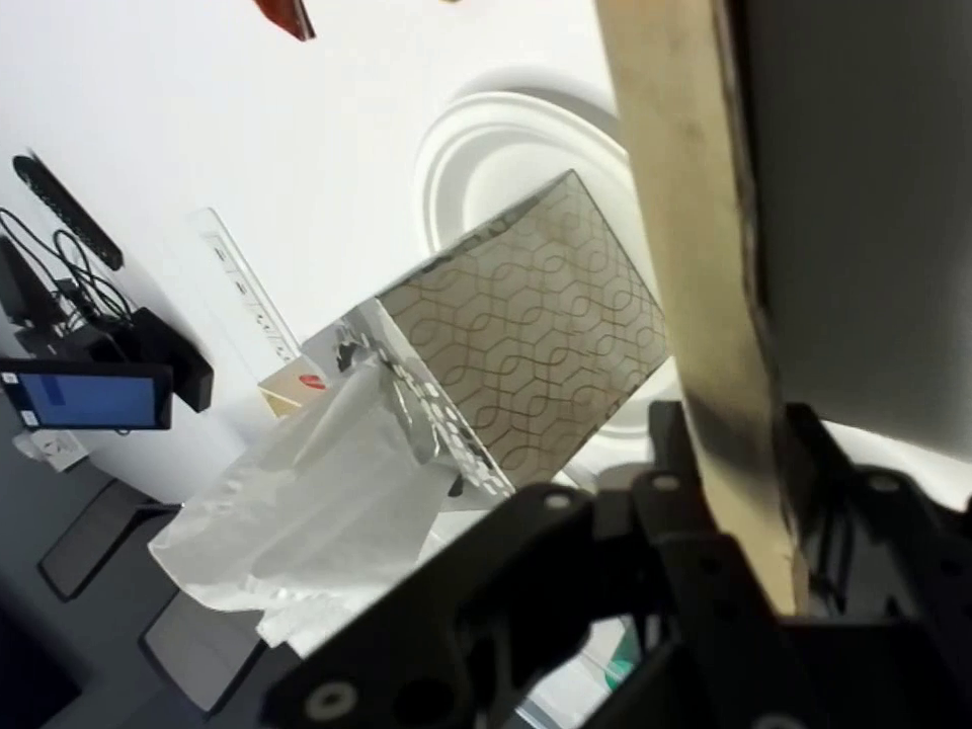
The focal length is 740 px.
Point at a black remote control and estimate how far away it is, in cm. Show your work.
Location: (32, 173)
Endpoints: (18, 155), (120, 268)
Size in pixels = √((120 - 18)² + (268 - 155)²) = 152 px
True size ≈ 19.7 cm
Depth = focal length × true size / size in pixels = 740 × 19.7 / 152 = 95.9 cm
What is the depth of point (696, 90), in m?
0.125
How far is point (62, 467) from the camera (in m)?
2.890
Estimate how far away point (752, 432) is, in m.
0.144
